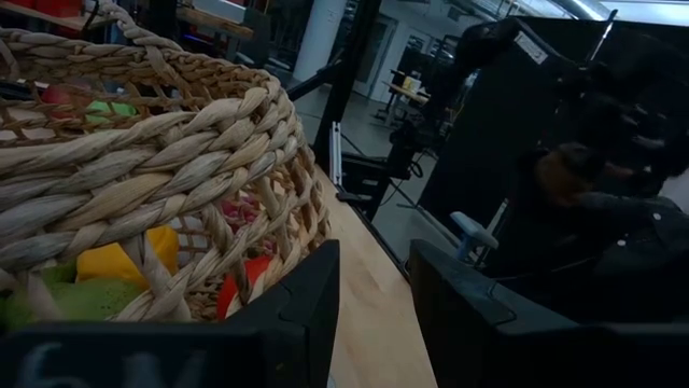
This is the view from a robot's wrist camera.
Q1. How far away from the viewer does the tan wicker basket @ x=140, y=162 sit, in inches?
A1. 3.4 in

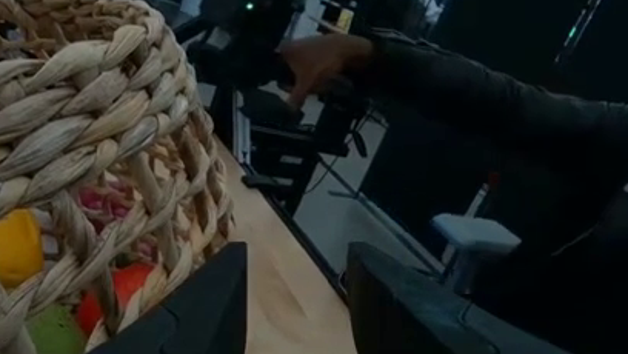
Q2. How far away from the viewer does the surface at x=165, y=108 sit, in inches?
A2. 4.8 in

